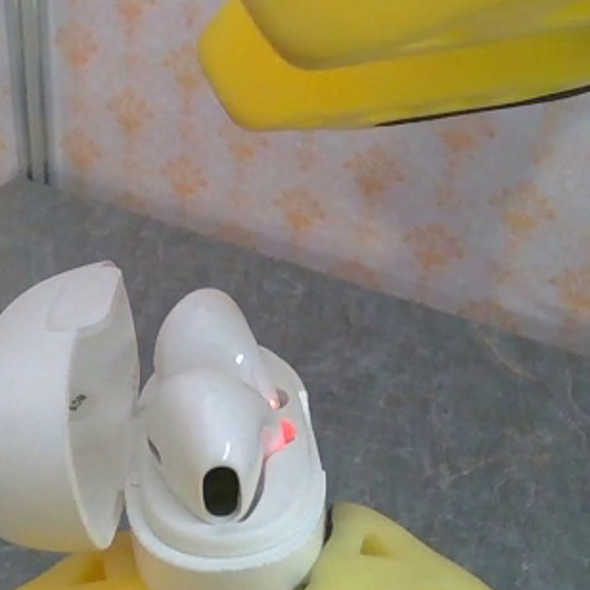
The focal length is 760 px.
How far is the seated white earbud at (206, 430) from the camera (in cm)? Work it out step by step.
Real span ≈ 1.3 cm
Opposite edges: (181, 501), (228, 373)
Apparent span = √((228 − 181)² + (501 − 373)²) = 136 px
Distance from the camera = focal length × real span / apparent span = 760 × 1.3 / 136 = 7.3 cm
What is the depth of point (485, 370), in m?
0.632
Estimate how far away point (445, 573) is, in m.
0.072
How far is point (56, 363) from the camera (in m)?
0.071
